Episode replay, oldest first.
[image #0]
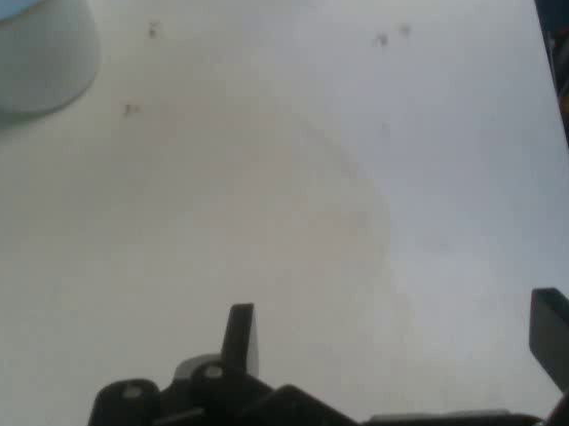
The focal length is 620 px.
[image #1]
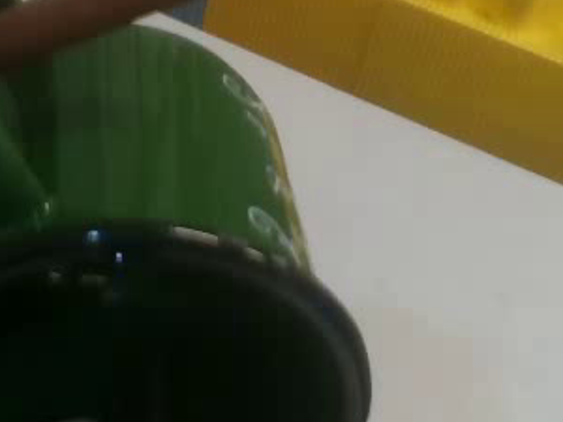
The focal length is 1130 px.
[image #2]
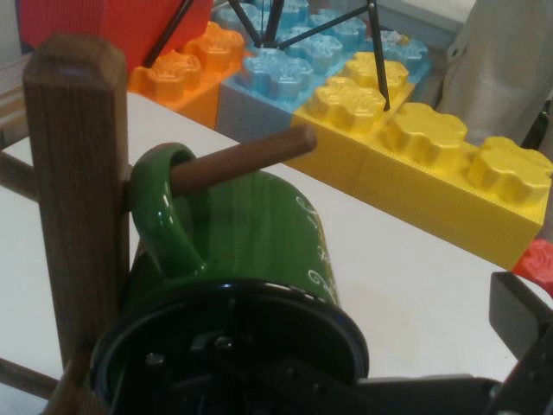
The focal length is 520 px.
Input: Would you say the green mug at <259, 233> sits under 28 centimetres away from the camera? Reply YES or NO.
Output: YES
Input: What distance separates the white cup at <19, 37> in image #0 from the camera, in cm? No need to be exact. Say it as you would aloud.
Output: thirty-seven centimetres
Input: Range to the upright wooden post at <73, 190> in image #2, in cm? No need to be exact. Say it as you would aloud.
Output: fifteen centimetres
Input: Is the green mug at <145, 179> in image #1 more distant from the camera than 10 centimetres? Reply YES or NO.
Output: YES
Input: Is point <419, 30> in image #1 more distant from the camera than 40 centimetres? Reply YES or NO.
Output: YES
